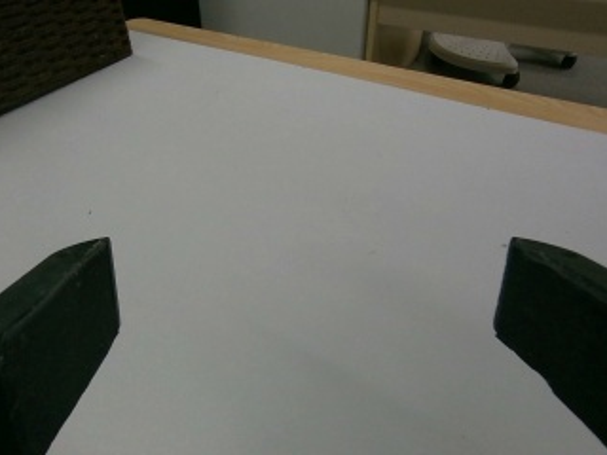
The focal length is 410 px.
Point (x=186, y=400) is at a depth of 19.0 cm.
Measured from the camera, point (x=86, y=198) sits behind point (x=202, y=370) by 10.0 cm.
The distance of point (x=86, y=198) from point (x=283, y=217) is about 15.3 cm.
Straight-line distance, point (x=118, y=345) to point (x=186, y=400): 5.1 cm.
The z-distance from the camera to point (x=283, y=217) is 28.3 cm.
